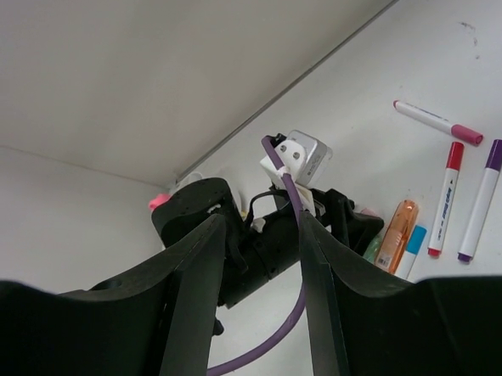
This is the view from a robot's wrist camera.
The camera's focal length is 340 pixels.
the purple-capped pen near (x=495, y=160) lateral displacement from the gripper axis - Right: 220 mm.
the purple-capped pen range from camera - 320 mm.
